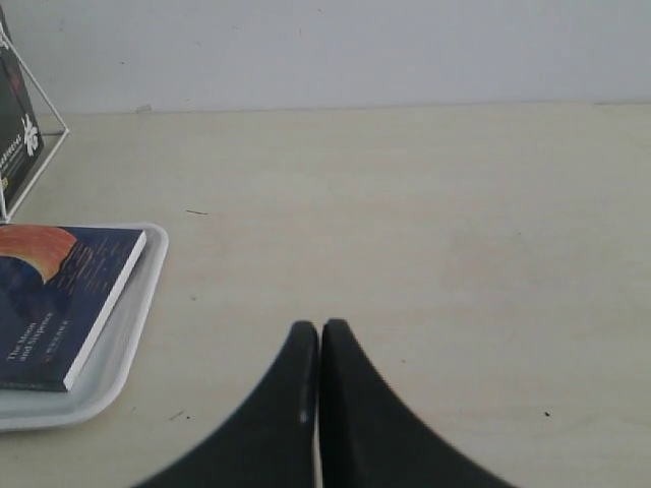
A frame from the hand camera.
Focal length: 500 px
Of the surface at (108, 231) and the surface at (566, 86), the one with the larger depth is the surface at (566, 86).
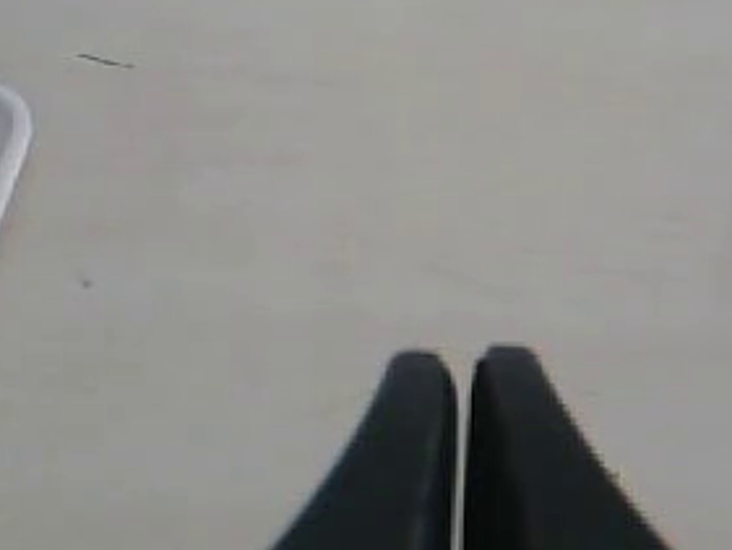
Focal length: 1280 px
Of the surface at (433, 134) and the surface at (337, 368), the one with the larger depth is the surface at (433, 134).
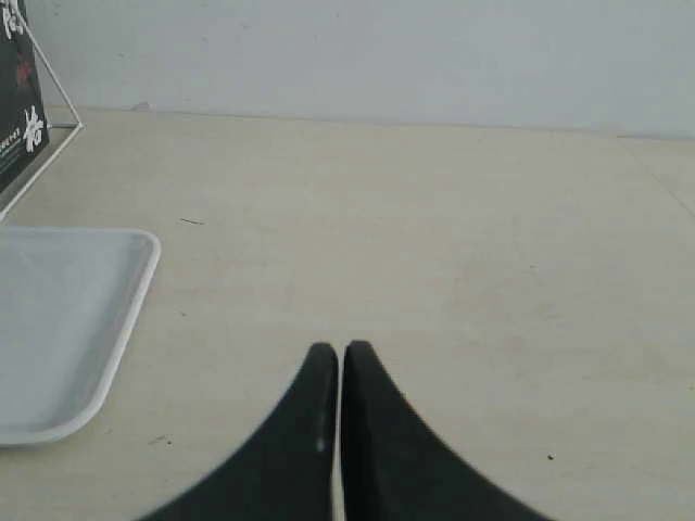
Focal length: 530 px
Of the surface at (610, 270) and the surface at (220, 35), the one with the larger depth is the surface at (220, 35).
